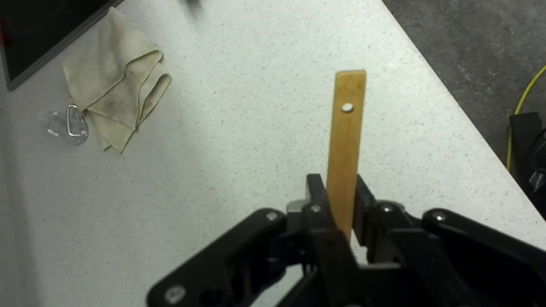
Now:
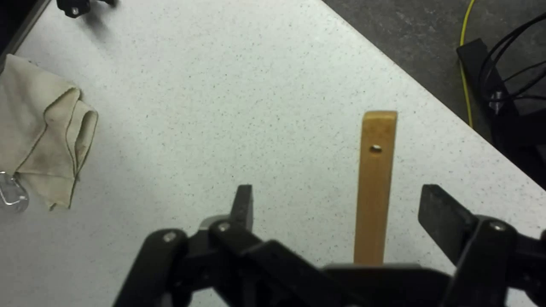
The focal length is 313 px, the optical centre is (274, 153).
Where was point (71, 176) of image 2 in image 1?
[133, 126]
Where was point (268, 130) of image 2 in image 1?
[322, 134]
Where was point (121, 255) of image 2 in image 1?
[155, 208]
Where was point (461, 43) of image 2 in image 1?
[516, 112]
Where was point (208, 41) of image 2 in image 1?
[290, 41]
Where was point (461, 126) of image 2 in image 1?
[508, 180]
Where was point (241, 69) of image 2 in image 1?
[312, 73]
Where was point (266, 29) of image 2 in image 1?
[346, 44]
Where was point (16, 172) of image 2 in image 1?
[85, 109]
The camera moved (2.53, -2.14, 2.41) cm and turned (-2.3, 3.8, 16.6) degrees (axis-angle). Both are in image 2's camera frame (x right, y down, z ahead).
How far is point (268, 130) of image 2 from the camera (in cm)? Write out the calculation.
Match in image 1: (322, 134)
Lens distortion: small
Corrected for the turn = (322, 134) rotated by (2.3, -3.8, -16.6) degrees = (292, 112)
Disparity in x = 292 - 268 = 24 px
Pixels from centre = 292 - 274 = 18 px
Depth = (focal length * move right - pixels from centre * move ahead) / disparity = (313 * 2.53 - 18 * 2.41) / 24 = (791.89 - 43.38) / 24 = 748.51 / 24 = 31.2 cm
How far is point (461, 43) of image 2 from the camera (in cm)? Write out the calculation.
Match in image 1: (516, 112)
Lens distortion: small
Corrected for the turn = (516, 112) rotated by (2.3, -3.8, -16.6) degrees = (465, 39)
Disparity in x = 465 - 461 = 4 px, too small to triangulate
Depth ≈ 95.3 cm
